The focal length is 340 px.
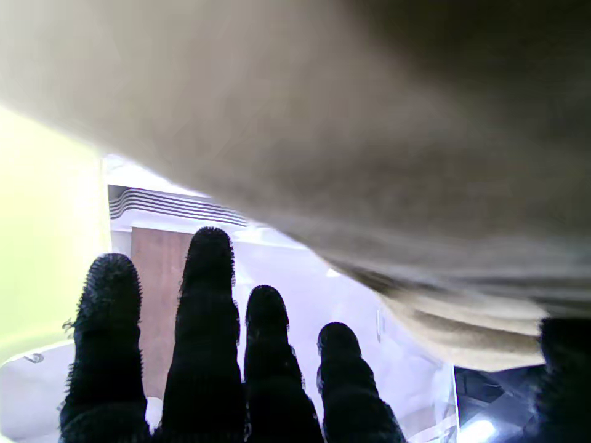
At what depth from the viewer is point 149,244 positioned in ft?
1.64

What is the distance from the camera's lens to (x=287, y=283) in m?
0.68

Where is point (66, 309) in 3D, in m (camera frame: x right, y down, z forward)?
(-0.139, 0.053, 0.197)

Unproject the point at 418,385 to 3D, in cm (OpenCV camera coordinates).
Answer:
(34.3, 45.8, 94.5)

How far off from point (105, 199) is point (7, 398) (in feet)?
0.97

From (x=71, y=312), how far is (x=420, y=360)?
3.196 feet

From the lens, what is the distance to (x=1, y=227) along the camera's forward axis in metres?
0.18

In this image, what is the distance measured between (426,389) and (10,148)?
3.546 ft

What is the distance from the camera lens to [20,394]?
1.203 feet

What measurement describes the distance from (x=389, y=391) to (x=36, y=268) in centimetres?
86.7

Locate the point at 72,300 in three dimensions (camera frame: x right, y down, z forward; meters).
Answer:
(-0.139, 0.049, 0.202)

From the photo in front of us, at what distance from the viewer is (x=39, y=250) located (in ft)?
0.63

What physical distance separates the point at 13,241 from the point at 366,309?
76.4 centimetres

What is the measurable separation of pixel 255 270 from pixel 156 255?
0.19 m

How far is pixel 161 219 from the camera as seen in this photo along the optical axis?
20.44 inches

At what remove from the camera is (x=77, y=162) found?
0.754ft

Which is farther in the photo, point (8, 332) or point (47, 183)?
point (47, 183)

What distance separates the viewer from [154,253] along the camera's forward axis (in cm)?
50.2

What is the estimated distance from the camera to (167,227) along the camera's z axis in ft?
1.72
